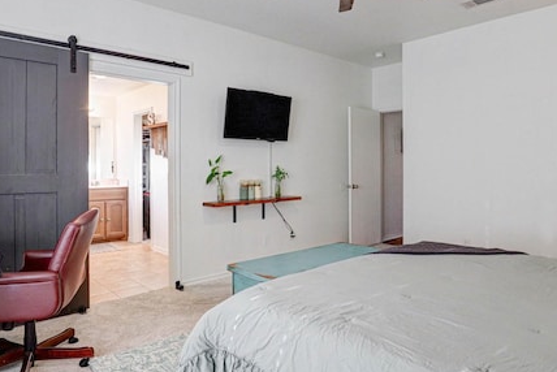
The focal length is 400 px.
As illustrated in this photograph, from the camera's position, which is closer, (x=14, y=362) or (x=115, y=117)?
(x=14, y=362)

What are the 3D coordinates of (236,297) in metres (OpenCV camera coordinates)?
(-0.19, 0.50, 1.86)

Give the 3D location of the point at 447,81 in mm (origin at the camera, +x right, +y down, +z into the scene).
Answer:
(1938, -1207, 4492)

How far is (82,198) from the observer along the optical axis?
345cm

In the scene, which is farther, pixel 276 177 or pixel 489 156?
pixel 276 177

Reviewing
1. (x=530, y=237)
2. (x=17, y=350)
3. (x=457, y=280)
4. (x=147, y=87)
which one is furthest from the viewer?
(x=147, y=87)

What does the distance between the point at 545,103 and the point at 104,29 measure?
419cm

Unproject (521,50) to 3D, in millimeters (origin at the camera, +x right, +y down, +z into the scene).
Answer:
(2451, -1374, 3906)

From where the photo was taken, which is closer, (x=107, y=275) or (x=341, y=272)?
(x=341, y=272)

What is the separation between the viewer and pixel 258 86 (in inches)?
185

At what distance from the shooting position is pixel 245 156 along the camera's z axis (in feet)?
15.4

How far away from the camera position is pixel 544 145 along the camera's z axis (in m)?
3.83

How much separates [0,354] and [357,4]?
12.5ft

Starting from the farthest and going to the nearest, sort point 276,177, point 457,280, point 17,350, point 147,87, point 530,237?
point 147,87 → point 276,177 → point 530,237 → point 17,350 → point 457,280

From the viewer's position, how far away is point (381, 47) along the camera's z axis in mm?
5017

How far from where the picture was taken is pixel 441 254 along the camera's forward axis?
260 centimetres

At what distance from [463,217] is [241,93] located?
9.25 feet

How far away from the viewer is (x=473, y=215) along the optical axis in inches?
172

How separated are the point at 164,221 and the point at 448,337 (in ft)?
15.5

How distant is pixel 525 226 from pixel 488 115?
3.93 ft

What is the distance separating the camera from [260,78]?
4.73m

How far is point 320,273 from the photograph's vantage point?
7.03 ft

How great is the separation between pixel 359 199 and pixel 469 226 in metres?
1.68
